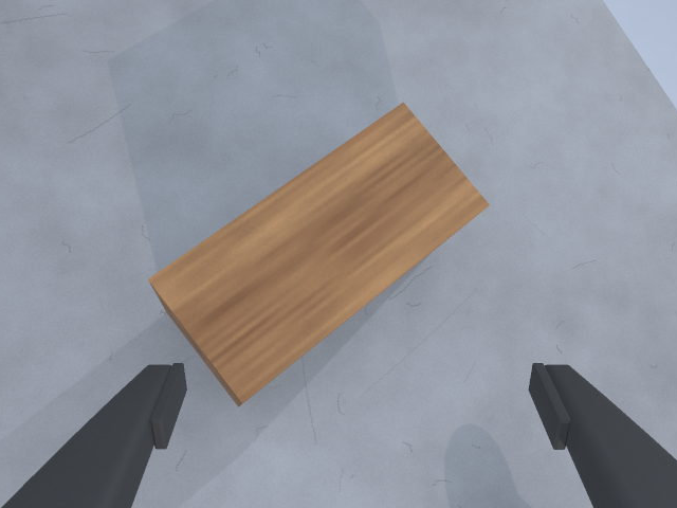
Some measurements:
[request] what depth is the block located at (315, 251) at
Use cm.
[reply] 22
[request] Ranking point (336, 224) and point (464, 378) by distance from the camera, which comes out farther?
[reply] point (464, 378)
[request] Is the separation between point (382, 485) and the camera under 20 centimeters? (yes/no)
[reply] no
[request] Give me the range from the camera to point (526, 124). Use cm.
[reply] 33
